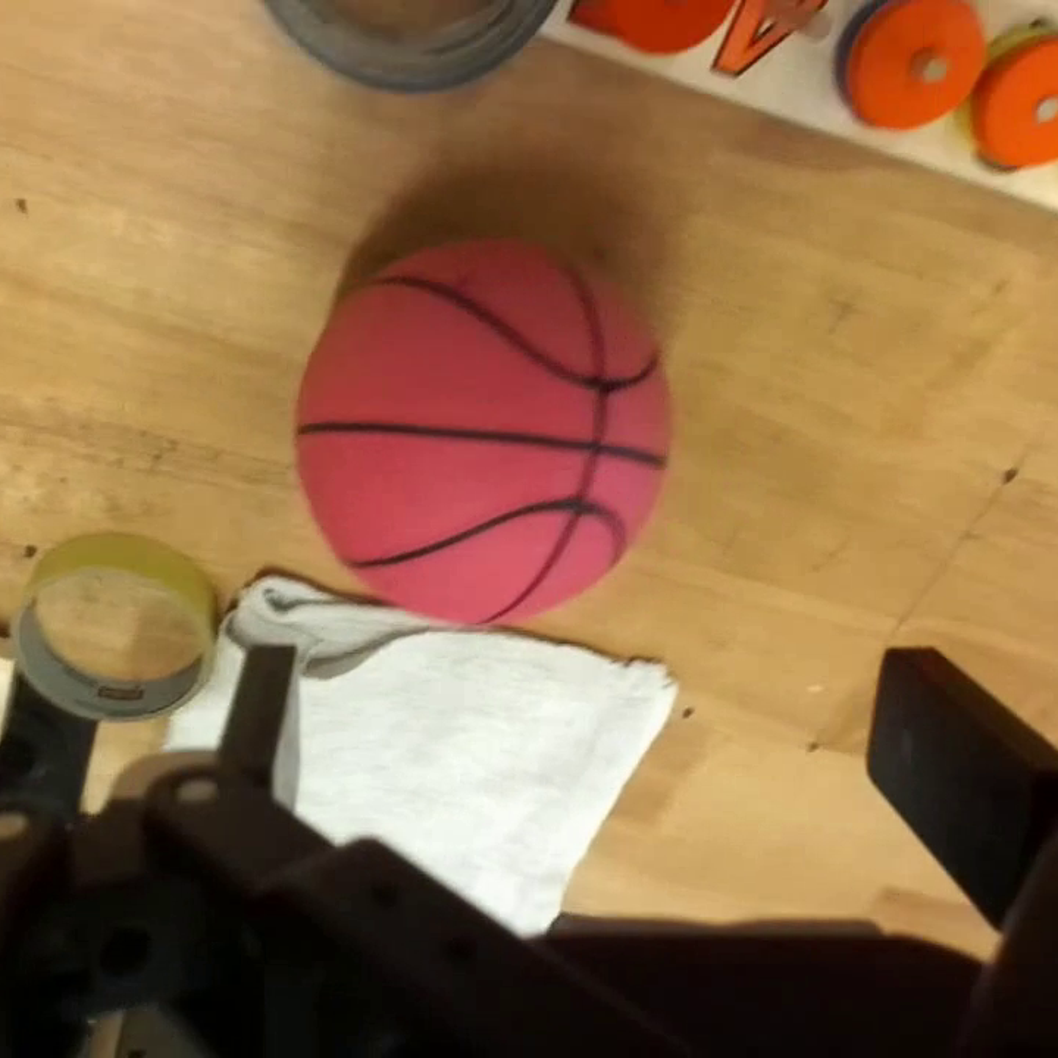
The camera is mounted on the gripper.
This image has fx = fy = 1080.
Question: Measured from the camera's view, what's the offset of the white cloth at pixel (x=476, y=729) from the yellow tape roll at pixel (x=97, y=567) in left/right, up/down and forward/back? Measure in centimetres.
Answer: 15.4 cm right, 7.5 cm down, 6.3 cm forward.

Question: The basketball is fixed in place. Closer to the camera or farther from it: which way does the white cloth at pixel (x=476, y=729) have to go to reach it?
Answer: Closer.

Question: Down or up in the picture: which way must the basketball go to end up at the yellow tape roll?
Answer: Down.

